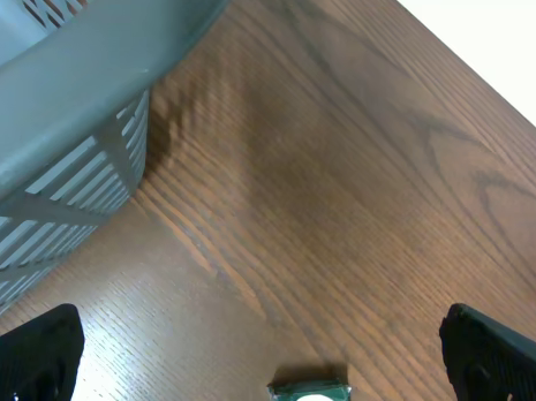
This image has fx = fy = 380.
From the tips of the fingers, how far forward along the approach axis is the grey slatted plastic basket at pixel x=19, y=95?
=> 1.1 cm
Do you need to move left to be aligned with the grey slatted plastic basket at pixel x=19, y=95?
A: Yes
B: No
=> A
In the camera's picture, would you move the gripper up or down to point at the grey slatted plastic basket at pixel x=19, y=95?
A: up
B: down
=> A
